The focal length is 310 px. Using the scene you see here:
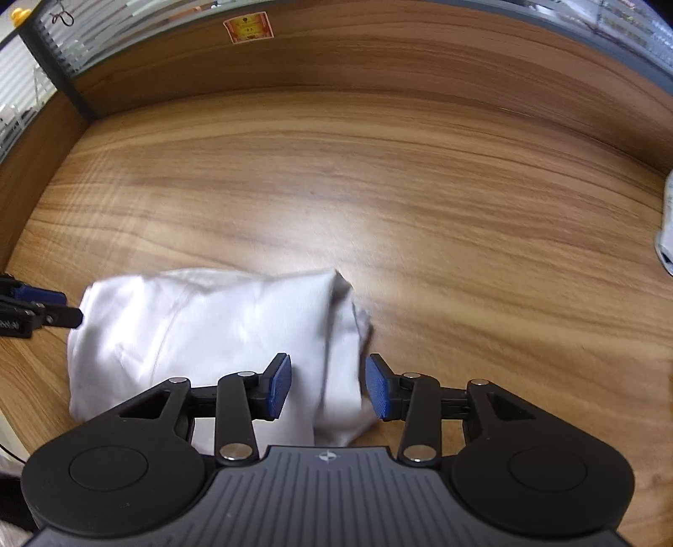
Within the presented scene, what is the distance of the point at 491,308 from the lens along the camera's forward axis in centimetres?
19.8

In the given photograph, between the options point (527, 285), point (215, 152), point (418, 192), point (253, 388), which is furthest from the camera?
point (215, 152)

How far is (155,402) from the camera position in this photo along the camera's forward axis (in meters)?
0.079

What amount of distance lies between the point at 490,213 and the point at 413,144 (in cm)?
9.7

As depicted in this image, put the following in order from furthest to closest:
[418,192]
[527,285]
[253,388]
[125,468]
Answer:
[418,192], [527,285], [253,388], [125,468]

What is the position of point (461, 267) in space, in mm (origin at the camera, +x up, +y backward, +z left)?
(18, -214, -99)

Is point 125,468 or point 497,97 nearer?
point 125,468

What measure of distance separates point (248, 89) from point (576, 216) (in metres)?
0.405

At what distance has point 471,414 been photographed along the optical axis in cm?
7.7

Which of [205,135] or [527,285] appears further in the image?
[205,135]

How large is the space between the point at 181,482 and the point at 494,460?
61mm

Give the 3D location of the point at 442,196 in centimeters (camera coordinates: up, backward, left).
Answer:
(7.8, -23.8, -9.6)

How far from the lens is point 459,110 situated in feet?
0.881

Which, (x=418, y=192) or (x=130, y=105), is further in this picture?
(x=130, y=105)

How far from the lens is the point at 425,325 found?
205 millimetres

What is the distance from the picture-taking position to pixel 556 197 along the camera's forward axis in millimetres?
218

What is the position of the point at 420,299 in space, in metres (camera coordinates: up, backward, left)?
(-0.005, -0.212, -0.066)

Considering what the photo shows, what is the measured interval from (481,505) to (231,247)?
0.256m

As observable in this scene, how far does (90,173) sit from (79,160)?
92mm

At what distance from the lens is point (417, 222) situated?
9.16 inches

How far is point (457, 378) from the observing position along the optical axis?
0.187m

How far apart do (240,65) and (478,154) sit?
317 millimetres

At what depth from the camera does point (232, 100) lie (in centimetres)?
34.0
